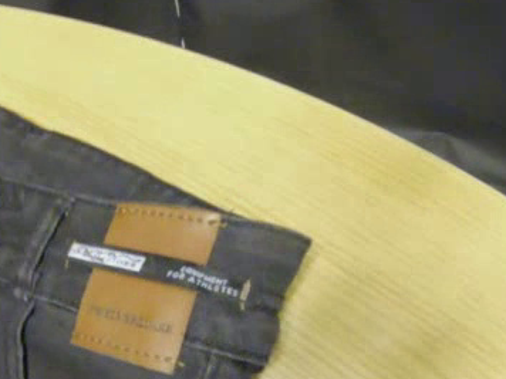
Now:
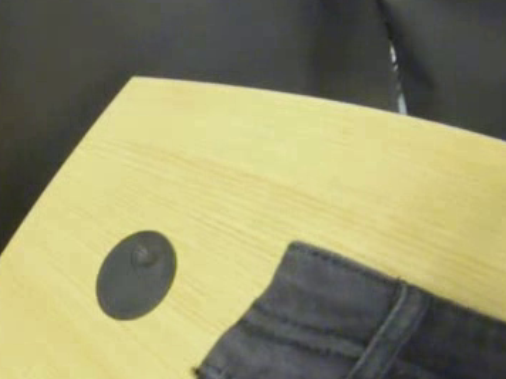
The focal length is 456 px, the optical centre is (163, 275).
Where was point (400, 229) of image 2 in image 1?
out of view
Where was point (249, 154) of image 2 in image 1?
out of view
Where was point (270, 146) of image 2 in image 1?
out of view
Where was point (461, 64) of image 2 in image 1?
[230, 5]
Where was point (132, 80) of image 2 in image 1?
out of view
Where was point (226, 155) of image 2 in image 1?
out of view
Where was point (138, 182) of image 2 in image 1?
out of view
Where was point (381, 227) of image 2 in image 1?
out of view
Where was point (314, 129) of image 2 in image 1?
out of view
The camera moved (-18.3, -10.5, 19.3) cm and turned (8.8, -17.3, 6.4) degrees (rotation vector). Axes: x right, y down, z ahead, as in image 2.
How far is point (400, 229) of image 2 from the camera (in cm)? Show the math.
Same point in image 1: out of view, so can't triangulate
Depth by eye ≈ 16.6 cm
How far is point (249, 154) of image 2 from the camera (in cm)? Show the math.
Same point in image 1: out of view, so can't triangulate
Depth by eye ≈ 23.6 cm
